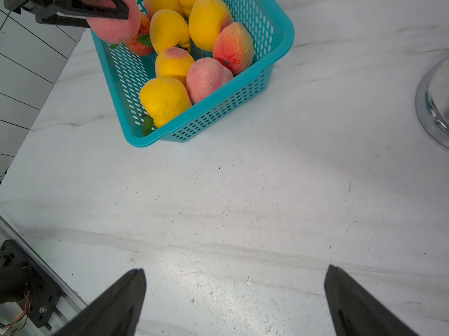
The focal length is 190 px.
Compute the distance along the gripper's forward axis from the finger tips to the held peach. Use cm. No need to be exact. Close to 26 cm.
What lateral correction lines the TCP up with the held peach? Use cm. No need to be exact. Roughly 17 cm left.
